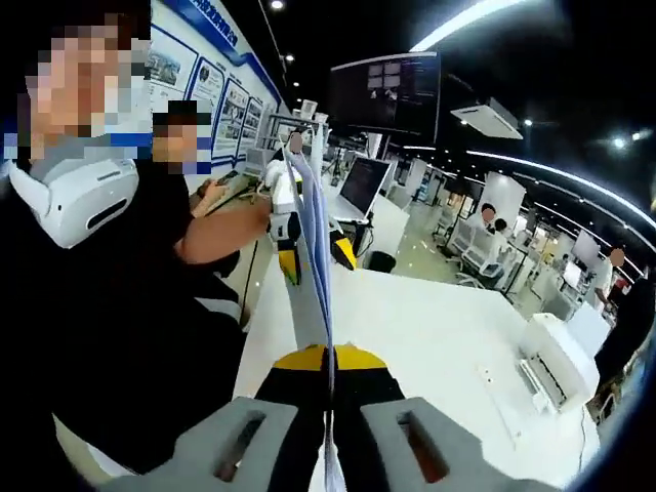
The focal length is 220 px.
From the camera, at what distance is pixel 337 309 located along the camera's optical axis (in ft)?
1.774

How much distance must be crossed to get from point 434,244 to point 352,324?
445.4 cm

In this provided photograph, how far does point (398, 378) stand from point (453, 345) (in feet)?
0.785

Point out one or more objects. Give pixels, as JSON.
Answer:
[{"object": "papers", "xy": [313, 267]}, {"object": "white headset", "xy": [73, 195]}, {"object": "white printer", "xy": [554, 359]}]

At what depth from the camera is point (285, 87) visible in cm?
407.8

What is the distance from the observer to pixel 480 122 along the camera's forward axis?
2285 millimetres

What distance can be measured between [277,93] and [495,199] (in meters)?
6.351

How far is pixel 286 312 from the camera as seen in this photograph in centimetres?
47.9

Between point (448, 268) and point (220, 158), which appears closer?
point (220, 158)

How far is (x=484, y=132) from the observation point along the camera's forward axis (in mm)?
2560

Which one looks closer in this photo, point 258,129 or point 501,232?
point 501,232

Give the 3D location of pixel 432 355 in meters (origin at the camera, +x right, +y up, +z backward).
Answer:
(0.256, -0.263, -0.447)

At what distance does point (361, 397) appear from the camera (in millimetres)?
62

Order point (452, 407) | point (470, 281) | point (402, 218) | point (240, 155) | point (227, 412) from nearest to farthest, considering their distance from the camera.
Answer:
point (227, 412), point (452, 407), point (402, 218), point (470, 281), point (240, 155)

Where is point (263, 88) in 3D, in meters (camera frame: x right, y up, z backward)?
(-1.266, 3.135, -3.204)

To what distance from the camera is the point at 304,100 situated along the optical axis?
406.6 cm

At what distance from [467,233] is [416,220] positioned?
7.377ft

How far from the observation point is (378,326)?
0.513 m
